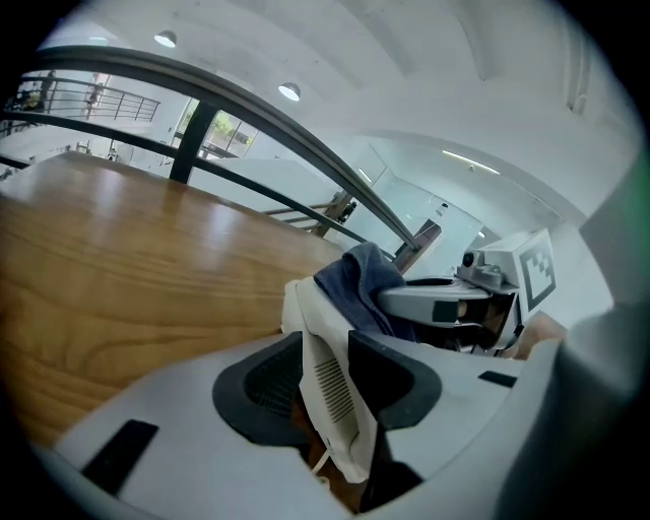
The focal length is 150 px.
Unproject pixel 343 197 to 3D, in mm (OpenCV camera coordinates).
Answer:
(289, -1029, 2407)

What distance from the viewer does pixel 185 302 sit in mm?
139

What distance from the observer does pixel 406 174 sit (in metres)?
3.84

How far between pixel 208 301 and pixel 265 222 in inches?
12.05

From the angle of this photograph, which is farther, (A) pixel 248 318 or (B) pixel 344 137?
(B) pixel 344 137

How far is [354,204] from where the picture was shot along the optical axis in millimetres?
4294

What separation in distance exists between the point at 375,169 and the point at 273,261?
4667 millimetres

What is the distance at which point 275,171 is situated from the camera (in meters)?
1.88

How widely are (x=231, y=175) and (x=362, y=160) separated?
412.7cm

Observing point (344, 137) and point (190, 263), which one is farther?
point (344, 137)

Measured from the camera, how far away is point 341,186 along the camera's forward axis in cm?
61.3

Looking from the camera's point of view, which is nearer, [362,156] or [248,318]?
[248,318]

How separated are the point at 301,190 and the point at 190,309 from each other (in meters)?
2.37

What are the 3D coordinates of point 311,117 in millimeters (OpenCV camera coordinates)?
(-472, -4534, 3809)

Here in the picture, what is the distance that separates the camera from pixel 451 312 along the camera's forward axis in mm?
108

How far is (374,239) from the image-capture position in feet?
13.37

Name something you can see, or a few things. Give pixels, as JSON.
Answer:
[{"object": "telephone", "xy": [329, 395]}]

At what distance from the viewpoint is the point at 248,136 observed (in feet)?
10.75
